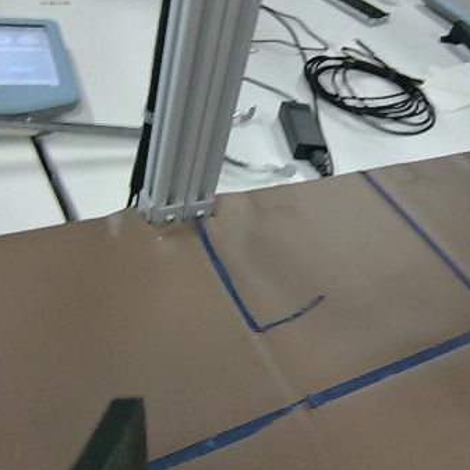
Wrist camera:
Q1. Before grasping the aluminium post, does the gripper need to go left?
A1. yep

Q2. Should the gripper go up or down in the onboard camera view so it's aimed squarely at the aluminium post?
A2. up

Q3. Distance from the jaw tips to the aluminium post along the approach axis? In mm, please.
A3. 335

